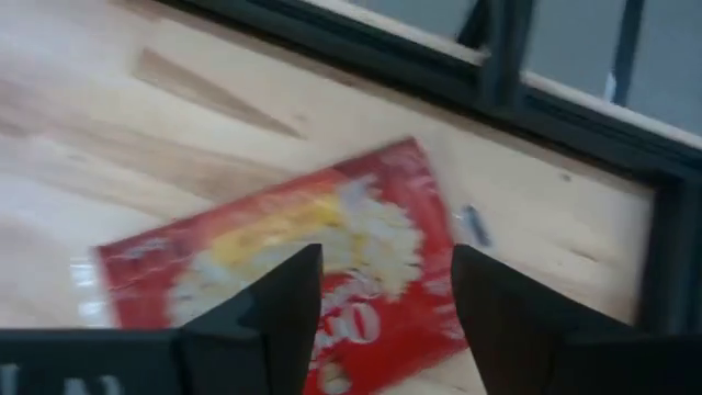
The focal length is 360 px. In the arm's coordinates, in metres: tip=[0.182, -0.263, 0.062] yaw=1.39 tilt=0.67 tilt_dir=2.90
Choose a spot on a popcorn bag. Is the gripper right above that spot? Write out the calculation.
Popcorn bag: at (364, 207)
Going straight down, the gripper lands at: (374, 276)
Offset right in the picture ≈ -0.004 m
Offset up in the picture ≈ 0.032 m
Picture right, in the arm's axes = (cos(yaw), sin(yaw)) = (cos(1.39), sin(1.39)) = (0.180, 0.984)
Picture up, in the arm's axes = (-sin(yaw), cos(yaw)) = (-0.984, 0.180)
Move = offset right × picture right + offset up × picture up = -0.004 × (0.180, 0.984) + 0.032 × (-0.984, 0.180) = (-0.032, 0.002) m
Target = tip + move = (0.182, -0.263) + (-0.032, 0.002) = (0.150, -0.261) m
Length of the move = √((-0.032)² + 0.002²) = 0.032 m
Lined up (within 0.02 m)? 0.032 ≥ 0.02, so no
